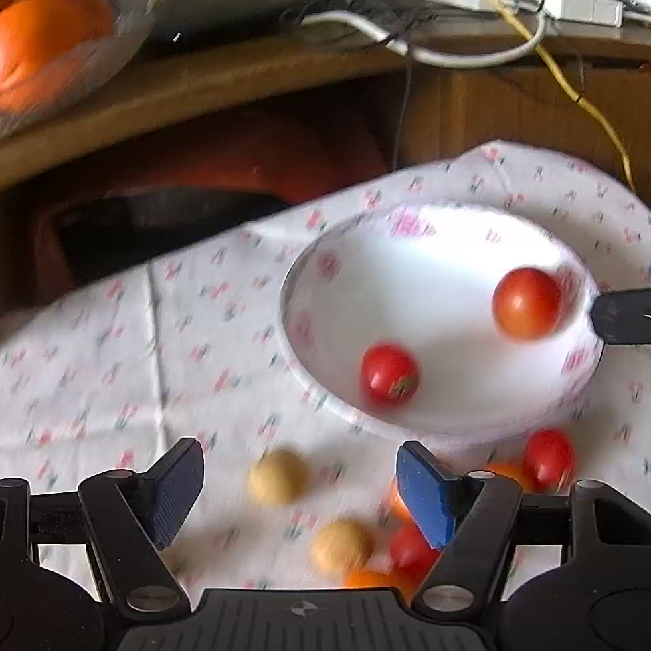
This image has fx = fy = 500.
**To put a marker next to the larger tomato at pixel (527, 304) on the side nearest the small red tomato at pixel (390, 374), should it go on the right or left of the larger tomato at pixel (527, 304) in the photo?**
Left

**A mislabeled point sits on the larger tomato at pixel (527, 304) although it was supposed to mark the small red tomato at pixel (390, 374). Is the mistake an offset to the left or right?**
Right

